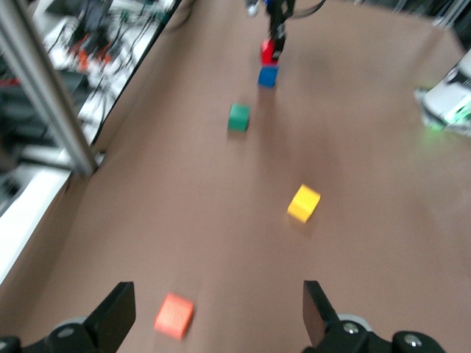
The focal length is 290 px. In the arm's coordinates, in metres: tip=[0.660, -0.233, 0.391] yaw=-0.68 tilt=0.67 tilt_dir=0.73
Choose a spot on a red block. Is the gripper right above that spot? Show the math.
Red block: pixel (175, 312)
Where the gripper would land: (206, 338)
Offset right in the picture ≈ -0.054 m
Offset up in the picture ≈ 0.035 m
Picture right, in the arm's axes = (cos(yaw), sin(yaw)) = (cos(-0.68), sin(-0.68)) = (0.778, -0.629)
Picture up, in the arm's axes = (-sin(yaw), cos(yaw)) = (0.629, 0.778)
Move = offset right × picture right + offset up × picture up = -0.054 × (0.778, -0.629) + 0.035 × (0.629, 0.778) = (-0.020, 0.061) m
New position = tip + move = (0.660, -0.233) + (-0.020, 0.061) = (0.640, -0.172) m
Length of the move = √((-0.020)² + 0.061²) = 0.064 m
Lined up (within 0.02 m)? 0.064 ≥ 0.02, so no
